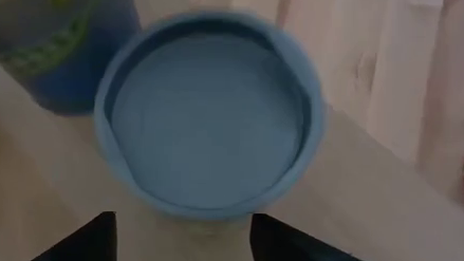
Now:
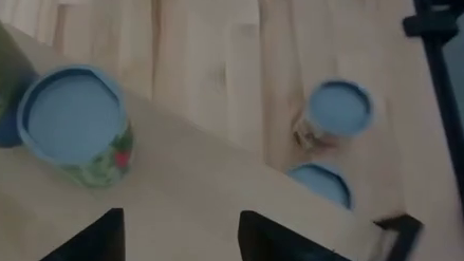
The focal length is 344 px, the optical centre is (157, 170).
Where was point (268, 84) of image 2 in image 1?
[439, 94]
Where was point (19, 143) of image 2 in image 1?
[86, 114]
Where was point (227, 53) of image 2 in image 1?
[384, 40]
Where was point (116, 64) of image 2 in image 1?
hidden
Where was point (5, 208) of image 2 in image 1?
[42, 208]
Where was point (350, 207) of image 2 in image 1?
out of view
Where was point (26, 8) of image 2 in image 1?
out of view
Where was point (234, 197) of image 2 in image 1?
out of view
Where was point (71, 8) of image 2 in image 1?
out of view
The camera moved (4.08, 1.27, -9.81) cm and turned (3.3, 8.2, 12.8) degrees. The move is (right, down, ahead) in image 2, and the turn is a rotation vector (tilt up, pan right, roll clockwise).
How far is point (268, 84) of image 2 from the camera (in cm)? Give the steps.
Same point in image 1: (439, 94)
Lens distortion: small
With the camera's turn undone = (439, 94) rotated by (-3.3, -8.2, -12.8) degrees = (344, 72)
Disparity in x = 344 − 268 = 76 px
Pixels from centre = 344 − 157 = 187 px
Depth = (focal length × move right − pixels from centre × move ahead) ÷ disparity = (344 × 4.08 − 187 × (-9.81)) ÷ 76 = (1403.52 − (-1834.47)) ÷ 76 = 3237.99 ÷ 76 = 42.6 cm
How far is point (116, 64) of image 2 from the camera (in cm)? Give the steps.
Same point in image 1: hidden, so can't triangulate
Depth ≈ 44.3 cm
